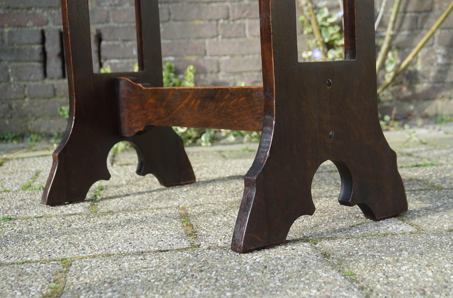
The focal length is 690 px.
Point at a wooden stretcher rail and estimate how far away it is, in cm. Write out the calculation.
Location: (189, 107)
Edges: (118, 106), (262, 109)
Apparent size = √((262 - 118)² + (109 - 106)²) = 144 px
True size ≈ 23.8 cm
Depth = focal length · true size / apparent size = 690 · 23.8 / 144 = 114.0 cm
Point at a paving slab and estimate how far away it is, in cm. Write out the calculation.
Location: (303, 228)
Edges: (192, 222), (415, 228)
Apparent size = √((415 - 192)² + (228 - 222)²) = 223 px
True size ≈ 34.9 cm
Depth = focal length · true size / apparent size = 690 · 34.9 / 223 = 108.0 cm
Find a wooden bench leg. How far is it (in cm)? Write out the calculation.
Location: (295, 196)
Edges: (241, 207), (397, 170)
Apparent size = √((397 - 241)² + (207 - 170)²) = 160 px
True size ≈ 23.2 cm
Depth = focal length · true size / apparent size = 690 · 23.2 / 160 = 100.0 cm
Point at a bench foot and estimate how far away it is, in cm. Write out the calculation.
Location: (93, 163)
Edges: (50, 174), (184, 151)
Apparent size = √((184 - 50)² + (174 - 151)²) = 136 px
True size ≈ 25.0 cm
Depth = focal length · true size / apparent size = 690 · 25.0 / 136 = 126.8 cm
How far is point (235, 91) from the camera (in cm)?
105.3
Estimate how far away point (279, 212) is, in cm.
98.7
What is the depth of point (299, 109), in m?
0.99
